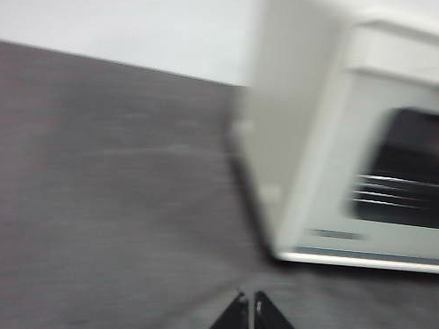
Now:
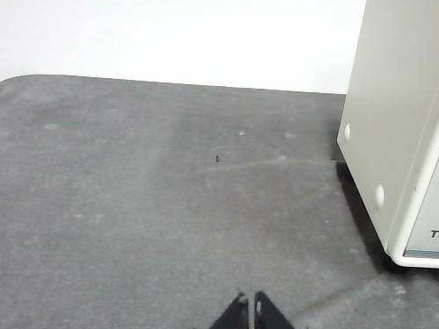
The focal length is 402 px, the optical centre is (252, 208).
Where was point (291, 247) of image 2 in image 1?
[184, 239]
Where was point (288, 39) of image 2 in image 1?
[191, 26]
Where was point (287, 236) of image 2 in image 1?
[181, 227]
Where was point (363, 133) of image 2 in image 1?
[259, 132]
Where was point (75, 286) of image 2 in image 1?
out of view
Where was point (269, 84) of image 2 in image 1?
[169, 69]
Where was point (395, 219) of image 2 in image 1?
[283, 216]
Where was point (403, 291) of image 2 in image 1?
[286, 282]
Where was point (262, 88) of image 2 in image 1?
[161, 72]
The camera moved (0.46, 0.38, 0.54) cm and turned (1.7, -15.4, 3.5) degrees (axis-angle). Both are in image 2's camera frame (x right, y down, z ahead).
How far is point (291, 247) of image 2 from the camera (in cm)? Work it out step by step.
Match in image 1: (184, 239)
Lens distortion: small
Without the rotation = (184, 239) rotated by (-1.7, 15.4, -3.5) degrees = (295, 252)
Parallax in y = 252 - 247 = 5 px, too small to triangulate
Estimated depth ≈ 33.2 cm
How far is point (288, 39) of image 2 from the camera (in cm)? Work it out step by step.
Match in image 1: (191, 26)
Lens distortion: small
Without the rotation = (191, 26) rotated by (-1.7, 15.4, -3.5) degrees = (289, 42)
Parallax in y = 42 - 39 = 3 px, too small to triangulate
Estimated depth ≈ 64.6 cm
